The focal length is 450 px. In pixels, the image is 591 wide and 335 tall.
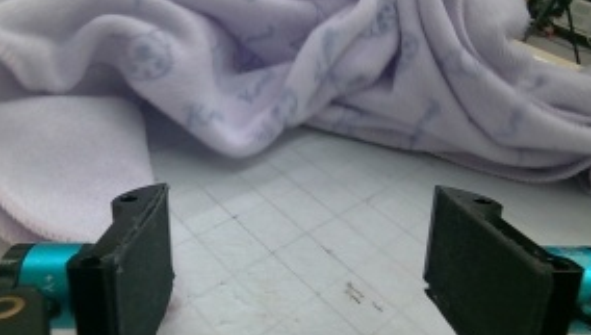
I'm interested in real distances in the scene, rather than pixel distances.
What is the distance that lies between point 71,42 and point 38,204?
72 millimetres

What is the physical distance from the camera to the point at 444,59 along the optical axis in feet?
0.747

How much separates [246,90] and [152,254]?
0.149 metres

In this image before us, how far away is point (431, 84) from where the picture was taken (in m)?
0.232

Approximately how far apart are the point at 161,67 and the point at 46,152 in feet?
0.190

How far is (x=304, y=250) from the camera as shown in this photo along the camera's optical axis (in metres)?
0.179

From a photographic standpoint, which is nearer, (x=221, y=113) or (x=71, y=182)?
(x=71, y=182)

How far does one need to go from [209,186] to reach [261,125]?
0.121 feet

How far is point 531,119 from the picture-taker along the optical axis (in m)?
0.225

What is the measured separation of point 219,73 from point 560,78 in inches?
6.78

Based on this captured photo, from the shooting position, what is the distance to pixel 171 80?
0.626ft

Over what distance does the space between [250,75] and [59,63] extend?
0.089 meters

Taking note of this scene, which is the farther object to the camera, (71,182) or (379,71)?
(379,71)

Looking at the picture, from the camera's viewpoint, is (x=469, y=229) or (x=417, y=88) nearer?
(x=469, y=229)

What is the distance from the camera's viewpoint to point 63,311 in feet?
0.227

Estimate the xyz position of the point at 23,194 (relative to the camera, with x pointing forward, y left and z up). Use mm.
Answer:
(144, 91, -9)

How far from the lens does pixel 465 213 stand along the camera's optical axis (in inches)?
3.56

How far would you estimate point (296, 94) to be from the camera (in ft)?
0.709

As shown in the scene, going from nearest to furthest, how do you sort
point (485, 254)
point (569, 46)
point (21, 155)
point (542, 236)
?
point (485, 254)
point (21, 155)
point (542, 236)
point (569, 46)

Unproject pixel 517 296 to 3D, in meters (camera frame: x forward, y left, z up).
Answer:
(0.074, -0.035, -0.021)

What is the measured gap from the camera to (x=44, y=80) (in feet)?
0.561

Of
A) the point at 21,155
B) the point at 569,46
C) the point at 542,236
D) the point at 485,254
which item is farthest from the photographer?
the point at 569,46

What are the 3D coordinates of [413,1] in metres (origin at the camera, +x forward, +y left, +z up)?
(0.231, -0.057, 0.081)
